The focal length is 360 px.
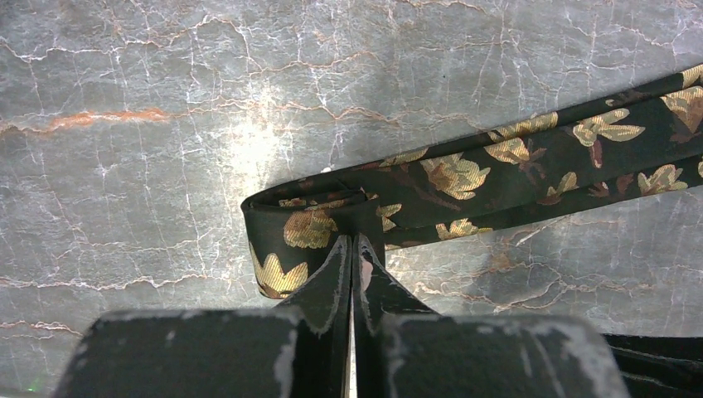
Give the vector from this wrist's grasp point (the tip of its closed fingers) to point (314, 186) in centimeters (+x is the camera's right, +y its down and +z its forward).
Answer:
(-1.8, -2.5, 2.1)

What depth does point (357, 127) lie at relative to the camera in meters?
0.174

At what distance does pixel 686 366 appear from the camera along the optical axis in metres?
0.124

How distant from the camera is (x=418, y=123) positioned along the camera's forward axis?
0.175m

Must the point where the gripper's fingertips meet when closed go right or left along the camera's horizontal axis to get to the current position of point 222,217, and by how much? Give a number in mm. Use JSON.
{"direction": "left", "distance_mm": 66}

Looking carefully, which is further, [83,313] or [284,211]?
[83,313]

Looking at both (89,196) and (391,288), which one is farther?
(89,196)

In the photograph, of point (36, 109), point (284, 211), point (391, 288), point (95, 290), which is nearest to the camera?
point (391, 288)

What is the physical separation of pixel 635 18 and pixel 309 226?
7.21 inches

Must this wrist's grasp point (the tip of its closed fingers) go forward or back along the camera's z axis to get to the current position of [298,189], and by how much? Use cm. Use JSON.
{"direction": "forward", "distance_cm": 2.1}

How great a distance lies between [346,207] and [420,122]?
6.3cm

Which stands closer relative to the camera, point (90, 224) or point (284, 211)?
point (284, 211)

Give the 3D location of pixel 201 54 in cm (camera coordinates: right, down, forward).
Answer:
(-7.1, -6.7, 16.3)

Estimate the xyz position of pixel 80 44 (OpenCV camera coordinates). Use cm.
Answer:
(-12.4, -7.0, 15.9)

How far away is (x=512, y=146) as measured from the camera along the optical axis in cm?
16.7

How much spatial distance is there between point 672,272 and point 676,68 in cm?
11.1

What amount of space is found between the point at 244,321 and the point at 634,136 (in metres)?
0.200

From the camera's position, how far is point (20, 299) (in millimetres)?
184

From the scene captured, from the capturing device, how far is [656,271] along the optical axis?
0.201m

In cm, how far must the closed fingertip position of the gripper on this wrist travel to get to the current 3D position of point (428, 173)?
5.0

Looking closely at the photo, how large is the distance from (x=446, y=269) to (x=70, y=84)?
0.204m

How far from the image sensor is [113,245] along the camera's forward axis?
18.0 cm

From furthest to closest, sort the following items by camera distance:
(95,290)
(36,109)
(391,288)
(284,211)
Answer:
(95,290)
(36,109)
(284,211)
(391,288)

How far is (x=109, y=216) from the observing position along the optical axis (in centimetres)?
17.7

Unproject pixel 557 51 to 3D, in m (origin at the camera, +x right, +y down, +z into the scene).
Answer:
(0.097, -0.072, 0.172)

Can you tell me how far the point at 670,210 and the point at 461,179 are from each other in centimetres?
12.5

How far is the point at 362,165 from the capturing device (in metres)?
0.175
